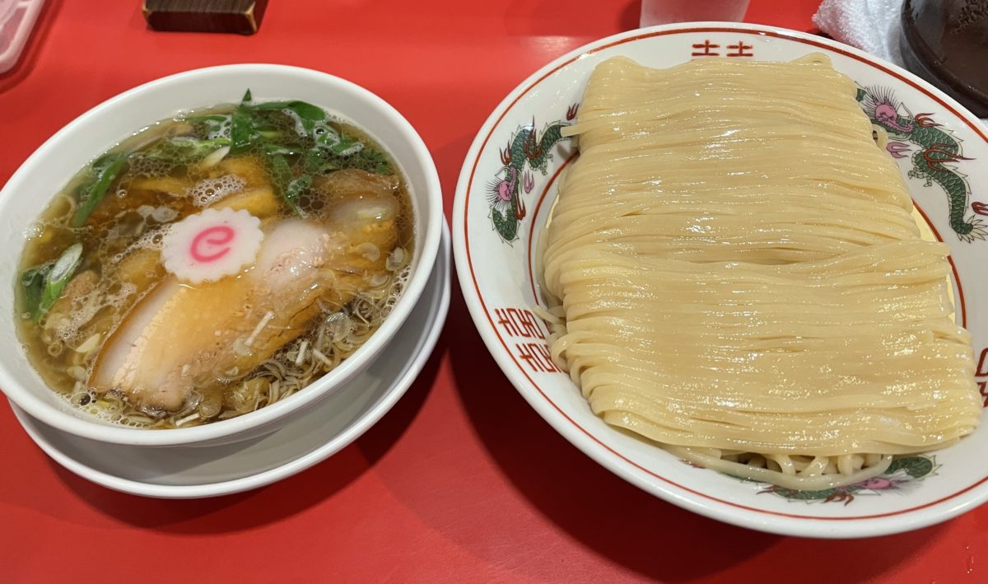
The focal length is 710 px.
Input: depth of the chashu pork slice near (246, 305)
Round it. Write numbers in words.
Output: twenty-six centimetres
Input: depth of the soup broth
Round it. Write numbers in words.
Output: twenty-six centimetres
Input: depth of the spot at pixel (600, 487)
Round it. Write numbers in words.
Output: twenty-six centimetres
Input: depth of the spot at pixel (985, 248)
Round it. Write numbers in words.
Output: twenty-eight centimetres
